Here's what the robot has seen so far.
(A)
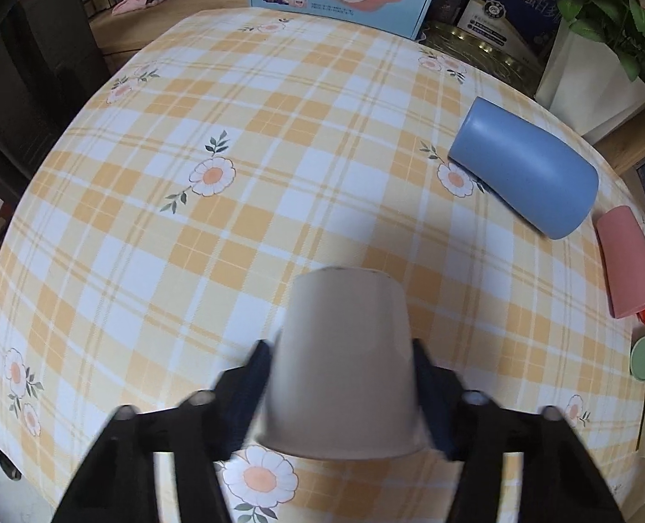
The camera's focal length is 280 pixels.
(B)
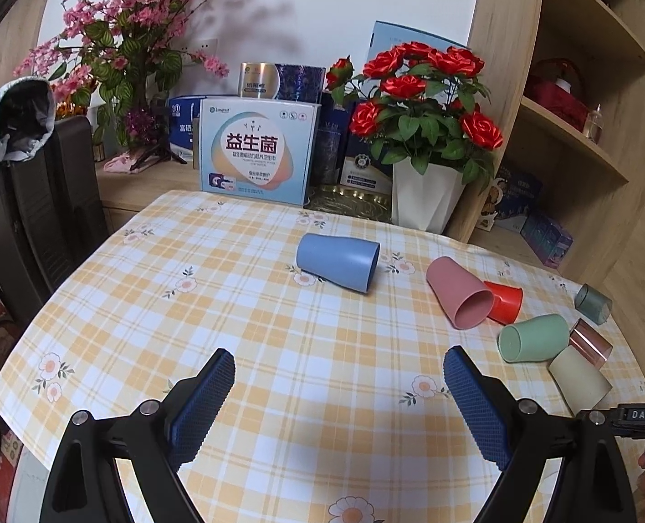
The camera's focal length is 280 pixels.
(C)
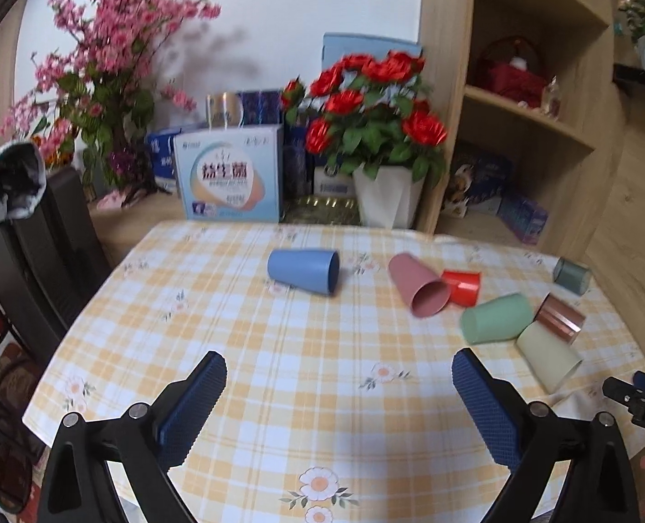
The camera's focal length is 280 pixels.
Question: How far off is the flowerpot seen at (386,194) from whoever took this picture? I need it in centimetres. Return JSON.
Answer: {"value_cm": 57.1}

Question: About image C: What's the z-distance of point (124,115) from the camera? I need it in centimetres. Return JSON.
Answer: {"value_cm": 73.3}

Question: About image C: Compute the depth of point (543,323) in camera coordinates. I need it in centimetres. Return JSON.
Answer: {"value_cm": 36.8}

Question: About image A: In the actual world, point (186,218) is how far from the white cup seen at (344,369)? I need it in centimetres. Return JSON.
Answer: {"value_cm": 12.9}

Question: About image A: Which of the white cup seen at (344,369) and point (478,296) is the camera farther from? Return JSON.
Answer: {"value": "point (478,296)"}

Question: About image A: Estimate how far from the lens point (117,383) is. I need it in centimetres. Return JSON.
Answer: {"value_cm": 11.9}

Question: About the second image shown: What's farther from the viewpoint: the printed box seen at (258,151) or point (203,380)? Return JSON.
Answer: {"value": "printed box seen at (258,151)"}

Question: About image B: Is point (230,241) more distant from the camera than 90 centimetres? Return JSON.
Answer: {"value": false}

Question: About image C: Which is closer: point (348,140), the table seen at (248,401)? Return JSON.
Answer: {"value": "table seen at (248,401)"}

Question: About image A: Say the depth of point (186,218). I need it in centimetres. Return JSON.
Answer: {"value_cm": 15.5}

